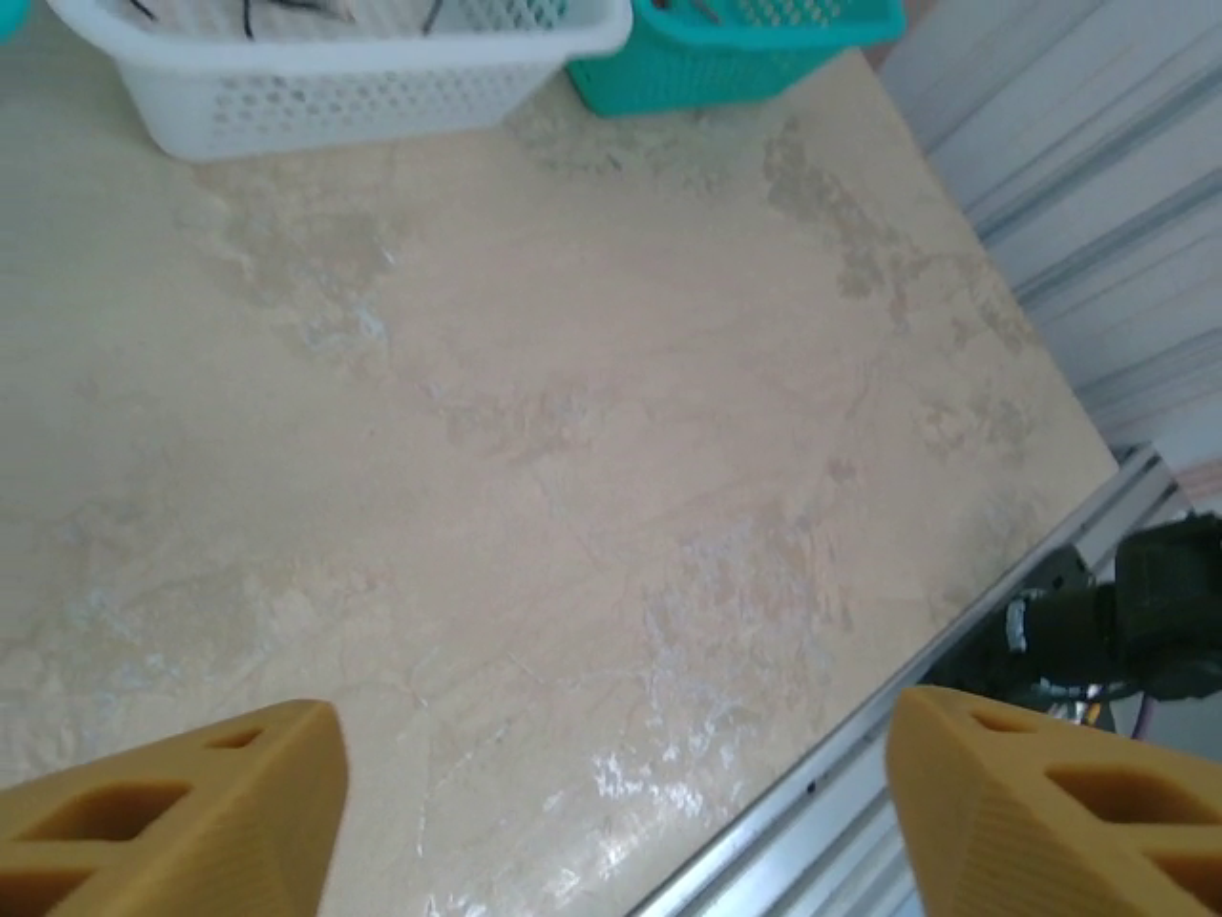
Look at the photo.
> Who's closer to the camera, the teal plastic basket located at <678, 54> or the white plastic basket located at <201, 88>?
the white plastic basket
